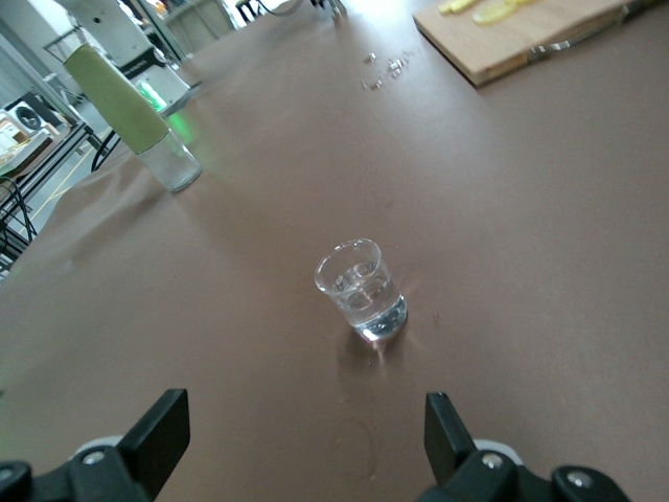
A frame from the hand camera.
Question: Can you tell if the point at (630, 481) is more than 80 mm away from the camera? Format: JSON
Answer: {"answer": true}

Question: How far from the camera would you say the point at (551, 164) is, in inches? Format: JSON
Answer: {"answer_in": 13.1}

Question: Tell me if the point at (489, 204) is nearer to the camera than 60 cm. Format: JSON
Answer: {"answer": true}

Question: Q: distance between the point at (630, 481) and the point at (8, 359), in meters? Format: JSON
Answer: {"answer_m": 0.668}

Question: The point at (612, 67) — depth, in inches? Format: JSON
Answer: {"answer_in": 15.2}

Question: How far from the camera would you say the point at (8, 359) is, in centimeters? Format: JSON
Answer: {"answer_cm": 53.1}

